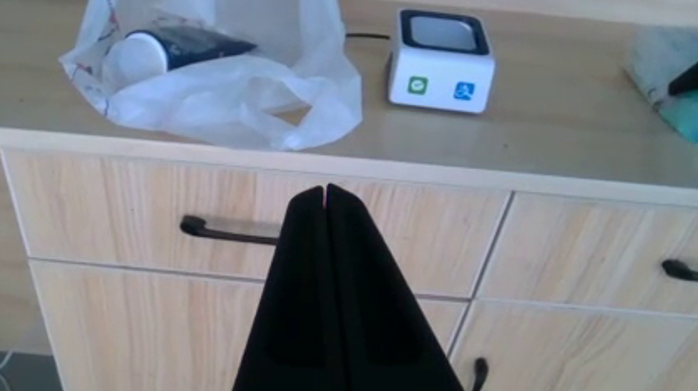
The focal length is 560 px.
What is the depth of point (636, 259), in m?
0.526
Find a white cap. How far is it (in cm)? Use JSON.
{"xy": [136, 62], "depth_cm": 50.4}
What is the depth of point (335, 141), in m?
0.483
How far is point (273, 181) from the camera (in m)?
0.486
